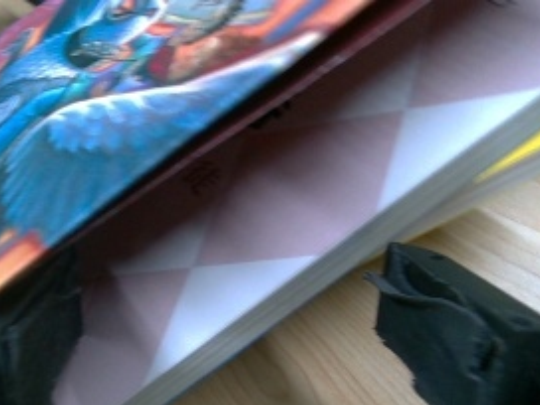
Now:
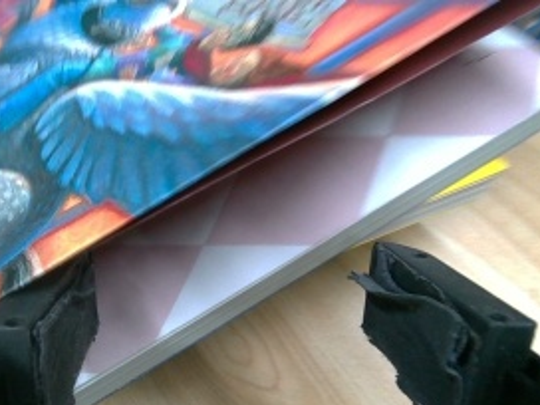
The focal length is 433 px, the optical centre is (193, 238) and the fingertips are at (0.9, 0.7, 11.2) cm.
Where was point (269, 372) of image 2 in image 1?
out of view
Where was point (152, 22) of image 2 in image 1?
[128, 35]
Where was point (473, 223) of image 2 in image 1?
out of view
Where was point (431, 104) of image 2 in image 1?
[461, 59]
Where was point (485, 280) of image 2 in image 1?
out of view
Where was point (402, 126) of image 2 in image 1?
[423, 93]
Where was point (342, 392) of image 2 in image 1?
out of view
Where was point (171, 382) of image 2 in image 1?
out of view
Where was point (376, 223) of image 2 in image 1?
[404, 217]
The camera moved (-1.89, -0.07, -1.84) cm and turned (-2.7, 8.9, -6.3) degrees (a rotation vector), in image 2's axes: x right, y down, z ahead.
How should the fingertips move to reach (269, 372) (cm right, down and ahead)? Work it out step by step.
Same point in image 1: out of view, so can't triangulate
Depth ≈ 16.7 cm
Right of the camera = (x − centre x) × depth ÷ focal length = (269 − 193) × 16.7 ÷ 433 = 2.9 cm
Down from the camera = (y − centre y) × depth ÷ focal length = (372 − 238) × 16.7 ÷ 433 = 5.2 cm
From the fingertips = (right, down, depth) − fingertips = (2.9, 5.2, 16.7) − (0.9, 0.7, 11.2) = (2.0, 4.5, 5.5) cm
Would the fingertips close on that exact spot? no
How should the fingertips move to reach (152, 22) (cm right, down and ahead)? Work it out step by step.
Same point in image 1: (128, 35)
Lens distortion: small
Without the rotation = (128, 35) rotated by (2.7, -8.9, 6.3) degrees = (80, -8)
Disparity in x = 80 − 152 = -72 px
Pixels from centre = 80 − 193 = -113 px
Depth = (focal length × move right − pixels from centre × move ahead) ÷ disparity = (433 × (-1.89) − (-113) × (-1.84)) ÷ (-72) = (-818.37 − 207.92) ÷ (-72) = -1026.29 ÷ (-72) = 14.3 cm
Right of the camera = (x − centre x) × depth ÷ focal length = (152 − 193) × 14.3 ÷ 433 = -1.4 cm
Down from the camera = (y − centre y) × depth ÷ focal length = (22 − 238) × 14.3 ÷ 433 = -7.1 cm
From the fingertips = (right, down, depth) − fingertips = (-1.4, -7.1, 14.3) − (0.9, 0.7, 11.2) = (-2.3, -7.8, 3.1) cm
Would the fingertips close on that exact spot? no
